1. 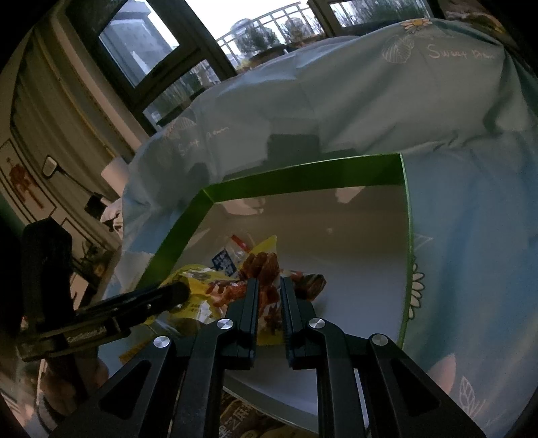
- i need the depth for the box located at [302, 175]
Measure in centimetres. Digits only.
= 21.0
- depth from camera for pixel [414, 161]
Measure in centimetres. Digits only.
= 21.3
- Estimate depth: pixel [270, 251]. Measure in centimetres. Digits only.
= 13.3
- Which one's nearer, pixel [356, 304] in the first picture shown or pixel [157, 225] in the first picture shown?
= pixel [356, 304] in the first picture shown
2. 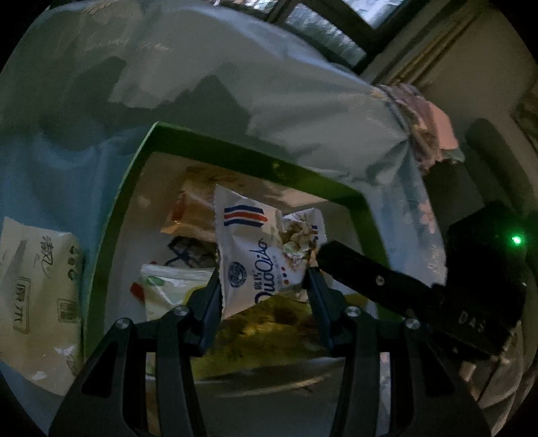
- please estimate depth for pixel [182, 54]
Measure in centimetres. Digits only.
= 20.3
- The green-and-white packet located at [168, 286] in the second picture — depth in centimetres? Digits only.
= 13.2
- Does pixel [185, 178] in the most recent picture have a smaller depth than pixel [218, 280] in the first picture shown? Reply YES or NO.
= NO
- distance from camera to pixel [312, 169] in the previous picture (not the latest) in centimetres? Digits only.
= 19.9
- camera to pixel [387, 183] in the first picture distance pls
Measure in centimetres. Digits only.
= 17.0
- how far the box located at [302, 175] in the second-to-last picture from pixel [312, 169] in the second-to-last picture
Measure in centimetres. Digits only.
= 1.5
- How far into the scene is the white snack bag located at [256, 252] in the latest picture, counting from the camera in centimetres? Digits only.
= 11.0
